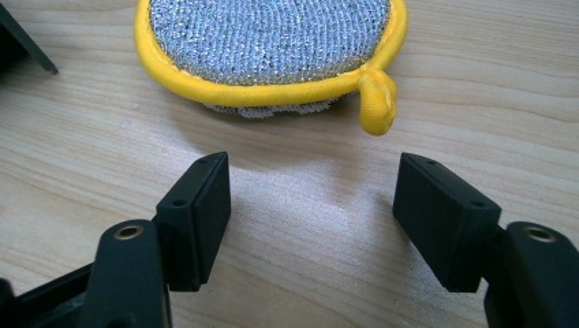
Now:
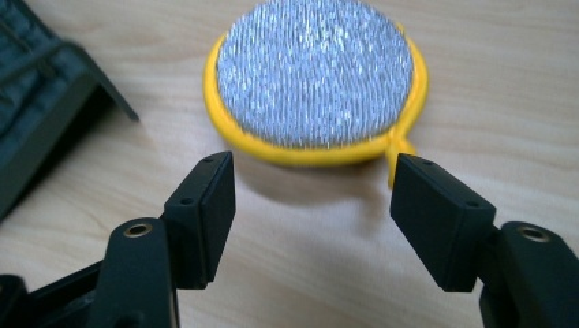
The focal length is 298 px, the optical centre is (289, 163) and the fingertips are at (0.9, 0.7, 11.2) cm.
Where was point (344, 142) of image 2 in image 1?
[305, 77]
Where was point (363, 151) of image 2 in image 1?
[330, 85]
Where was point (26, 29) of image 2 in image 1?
out of view
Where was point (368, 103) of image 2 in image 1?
[334, 33]
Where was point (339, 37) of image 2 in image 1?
out of view
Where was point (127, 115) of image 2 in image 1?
[43, 68]
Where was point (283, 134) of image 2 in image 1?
[226, 67]
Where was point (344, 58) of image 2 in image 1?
out of view
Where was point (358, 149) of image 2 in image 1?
[323, 83]
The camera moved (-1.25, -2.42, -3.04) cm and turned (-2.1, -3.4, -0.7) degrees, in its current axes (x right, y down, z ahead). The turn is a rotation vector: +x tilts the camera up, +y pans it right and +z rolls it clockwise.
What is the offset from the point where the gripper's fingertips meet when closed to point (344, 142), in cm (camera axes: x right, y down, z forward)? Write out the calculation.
In image 1: (305, 77)
Lens distortion: small
Corrected for the turn = (305, 77) rotated by (2.1, 3.4, 0.7) degrees = (324, 65)
Parallax in y = 65 − 142 = -77 px
Pixels from centre = 65 − 163 = -98 px
Depth = (focal length × move down − pixels from centre × move ahead) ÷ parallax = (298 × (-2.42) − (-98) × (-3.04)) ÷ (-77) = (-721.16 − 297.92) ÷ (-77) = -1019.08 ÷ (-77) = 13.2 cm
Right of the camera = (x − centre x) × depth ÷ focal length = (344 − 289) × 13.2 ÷ 298 = 2.4 cm
Down from the camera = (y − centre y) × depth ÷ focal length = (142 − 163) × 13.2 ÷ 298 = -0.9 cm
Offset = (right, down, depth) − fingertips = (2.4, -0.9, 13.2) − (0.9, 0.7, 11.2) = (1.5, -1.6, 2.0) cm
Between the fingers? no
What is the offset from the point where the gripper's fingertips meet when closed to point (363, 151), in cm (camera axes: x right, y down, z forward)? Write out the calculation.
In image 1: (330, 85)
Lens distortion: small
Corrected for the turn = (330, 85) rotated by (2.1, 3.4, 0.7) degrees = (350, 73)
Parallax in y = 73 − 151 = -78 px
Pixels from centre = 73 − 163 = -90 px
Depth = (focal length × move down − pixels from centre × move ahead) ÷ parallax = (298 × (-2.42) − (-90) × (-3.04)) ÷ (-78) = (-721.16 − 273.6) ÷ (-78) = -994.76 ÷ (-78) = 12.8 cm
Right of the camera = (x − centre x) × depth ÷ focal length = (363 − 289) × 12.8 ÷ 298 = 3.2 cm
Down from the camera = (y − centre y) × depth ÷ focal length = (151 − 163) × 12.8 ÷ 298 = -0.5 cm
Offset = (right, down, depth) − fingertips = (3.2, -0.5, 12.8) − (0.9, 0.7, 11.2) = (2.3, -1.2, 1.6) cm
Between the fingers? no
